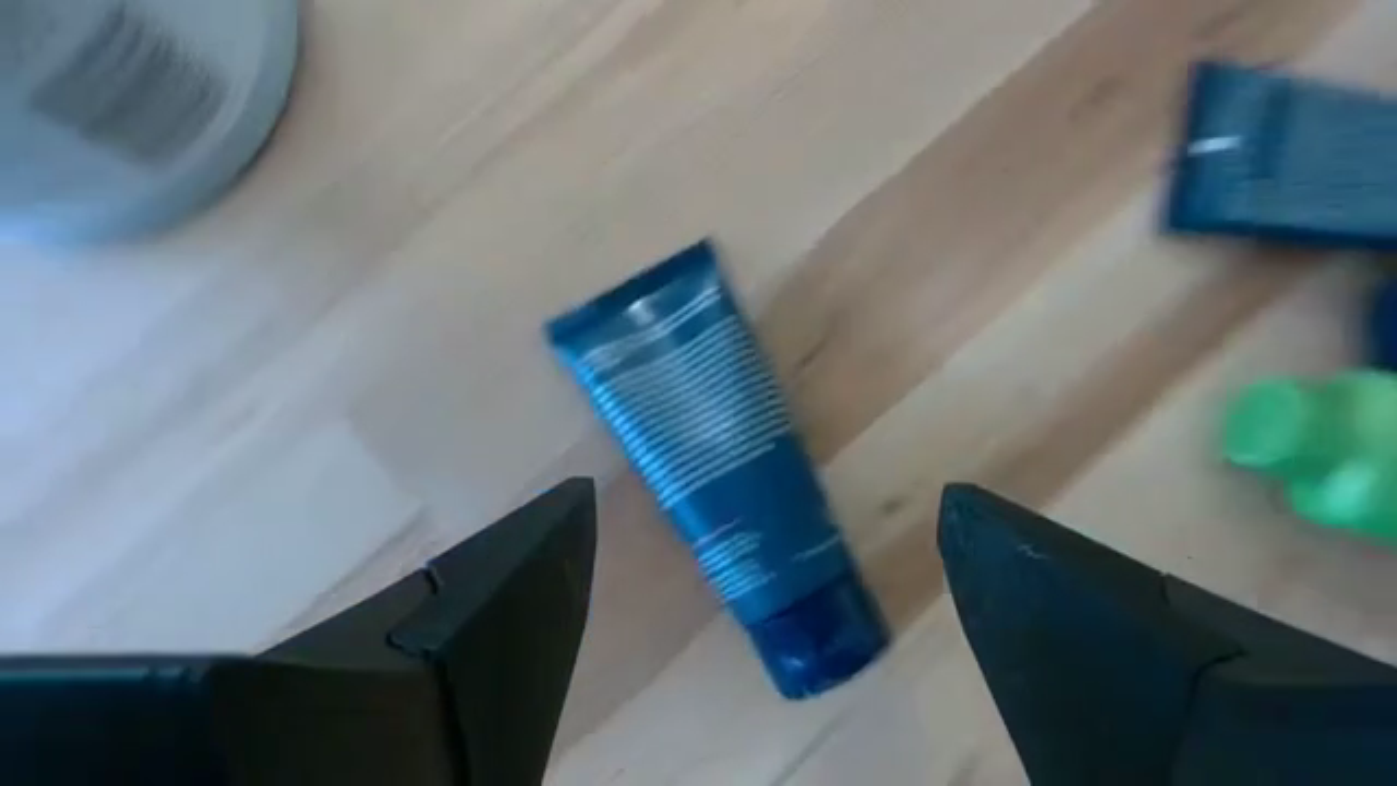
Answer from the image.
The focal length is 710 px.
> Estimate the blue tube at (717, 461)'s real width, not how big it looks in the image. No need to be exact. Spell it out.
Three centimetres.
> Need to know how long the blue tube at (717, 461) is before moving on. No need to be exact. Spell it out.
Ten centimetres.
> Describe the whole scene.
A blue squeeze tube with pale printed lines lies on a light wooden surface between two dark gripper fingers. Part of another dark blue item and a bright green object are at the right edge. A round, pale bluish object is partly visible in the top left corner.
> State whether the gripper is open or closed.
It's open.
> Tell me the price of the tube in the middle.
Can't tell from the photo.
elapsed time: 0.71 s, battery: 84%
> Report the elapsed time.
The elapsed time is 0.71 s.
